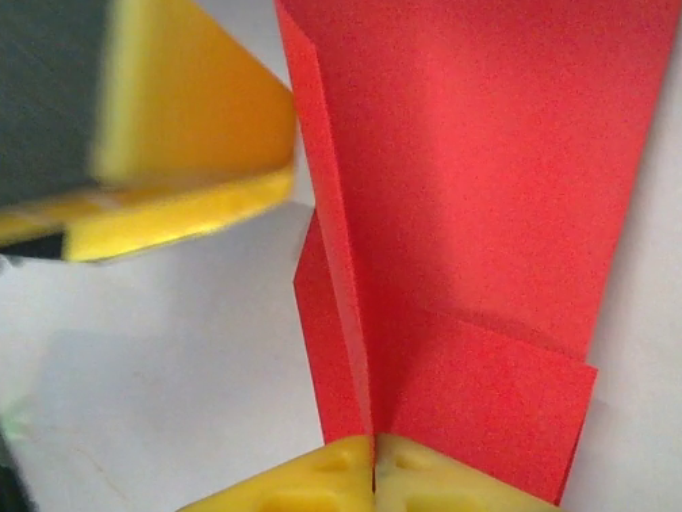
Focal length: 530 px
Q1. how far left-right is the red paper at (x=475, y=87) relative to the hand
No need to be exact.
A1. Something like 1 inch to the right.

